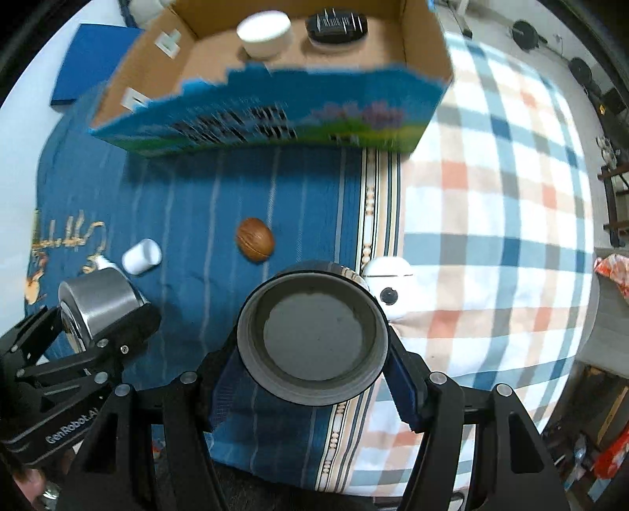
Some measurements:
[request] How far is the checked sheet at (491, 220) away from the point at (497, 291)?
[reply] ~7.0 cm.
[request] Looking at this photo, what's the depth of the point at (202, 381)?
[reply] ~7.0 cm.
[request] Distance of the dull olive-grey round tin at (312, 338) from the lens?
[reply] ~9.4 cm.
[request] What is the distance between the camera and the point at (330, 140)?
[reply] ~19.3 cm.
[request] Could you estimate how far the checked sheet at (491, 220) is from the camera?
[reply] ~18.7 cm.
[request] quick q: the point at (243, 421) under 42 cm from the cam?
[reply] Yep.
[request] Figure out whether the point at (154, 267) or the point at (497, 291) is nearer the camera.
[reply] The point at (497, 291).
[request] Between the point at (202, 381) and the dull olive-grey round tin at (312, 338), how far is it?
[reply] ~4.6 cm.
